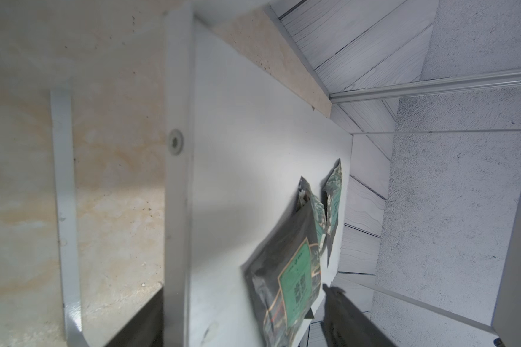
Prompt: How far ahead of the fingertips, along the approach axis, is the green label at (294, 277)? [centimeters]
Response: 2.1 cm.

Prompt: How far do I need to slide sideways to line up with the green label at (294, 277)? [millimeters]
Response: 31 mm right.

